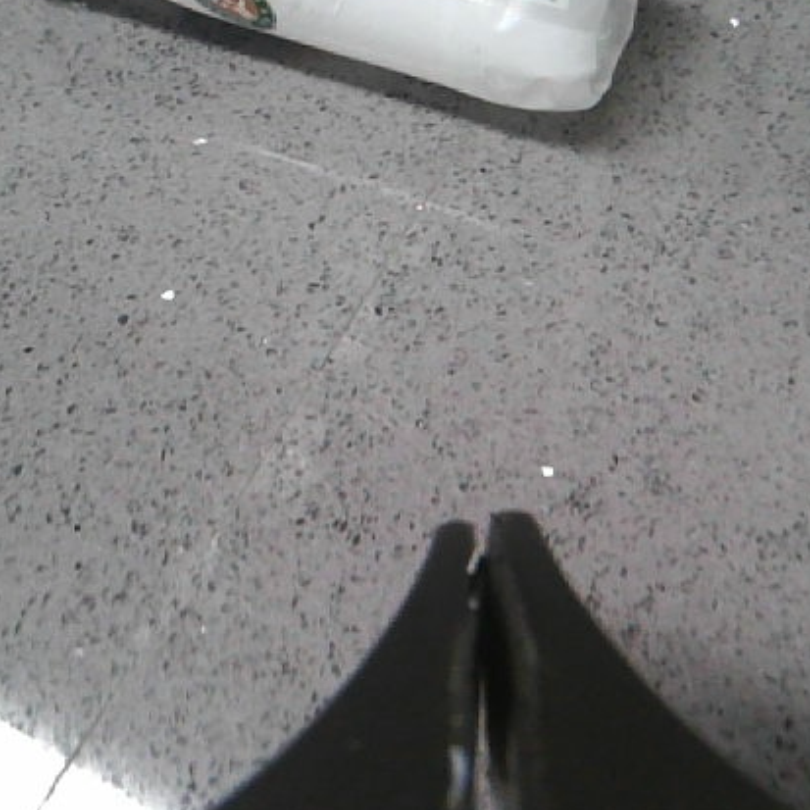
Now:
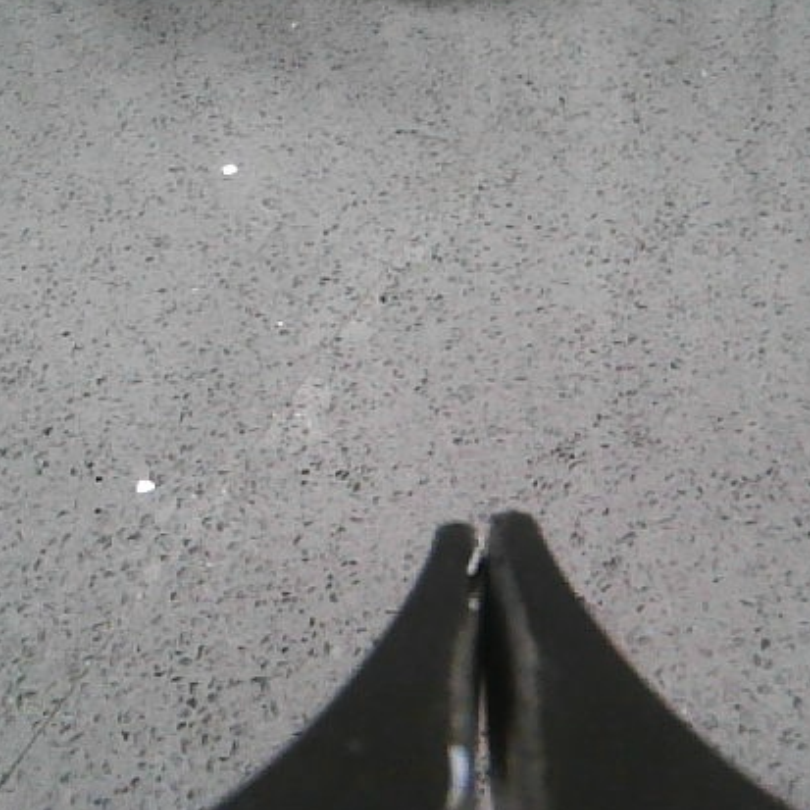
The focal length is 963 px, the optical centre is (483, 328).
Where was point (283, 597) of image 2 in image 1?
[282, 668]
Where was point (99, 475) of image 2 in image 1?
[76, 523]
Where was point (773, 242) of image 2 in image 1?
[807, 245]
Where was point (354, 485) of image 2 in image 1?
[353, 538]
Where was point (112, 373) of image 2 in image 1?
[83, 400]
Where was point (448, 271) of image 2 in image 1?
[449, 277]
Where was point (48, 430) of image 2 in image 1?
[17, 468]
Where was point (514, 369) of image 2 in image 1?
[524, 400]
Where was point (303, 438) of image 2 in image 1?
[296, 481]
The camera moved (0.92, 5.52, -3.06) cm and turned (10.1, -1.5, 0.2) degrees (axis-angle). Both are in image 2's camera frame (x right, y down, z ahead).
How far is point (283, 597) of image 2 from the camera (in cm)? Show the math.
Same point in image 1: (282, 668)
Lens distortion: small
Corrected for the turn = (282, 668) rotated by (-10.1, 1.5, -0.2) degrees = (294, 872)
Shift in y = 872 - 597 = 275 px
Pixels from centre = 872 - 328 = 544 px
Depth = (focal length · move down - pixels from centre · move ahead) / shift = (963 · 5.52 - 544 · (-3.06)) / 275 = (5315.76 - (-1664.64)) / 275 = 6980.4 / 275 = 25.4 cm
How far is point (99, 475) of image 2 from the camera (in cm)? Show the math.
Same point in image 1: (76, 523)
Lens distortion: small
Corrected for the turn = (76, 523) rotated by (-10.1, 1.5, -0.2) degrees = (86, 706)
Shift in y = 706 - 475 = 231 px
Pixels from centre = 706 - 328 = 378 px
Depth = (focal length · move down - pixels from centre · move ahead) / shift = (963 · 5.52 - 378 · (-3.06)) / 231 = (5315.76 - (-1156.68)) / 231 = 6472.44 / 231 = 28.0 cm
